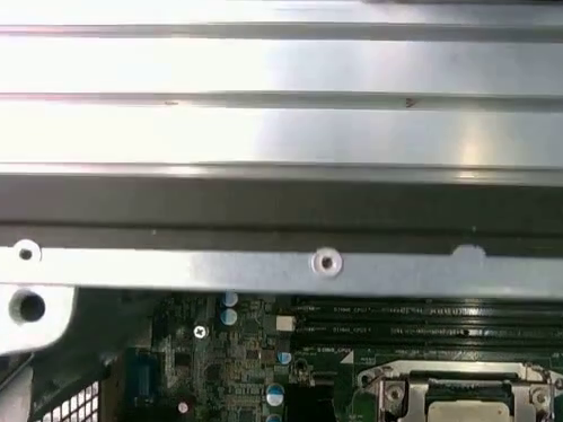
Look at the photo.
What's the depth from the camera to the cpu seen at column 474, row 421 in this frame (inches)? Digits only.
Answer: 8.1
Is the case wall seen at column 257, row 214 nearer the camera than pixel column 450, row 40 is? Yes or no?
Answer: Yes
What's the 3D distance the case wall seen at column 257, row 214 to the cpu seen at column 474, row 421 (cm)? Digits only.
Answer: 18.9
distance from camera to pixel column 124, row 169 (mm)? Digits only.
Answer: 249
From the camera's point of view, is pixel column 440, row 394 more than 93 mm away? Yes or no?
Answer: Yes
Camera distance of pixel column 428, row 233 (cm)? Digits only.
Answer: 7.2
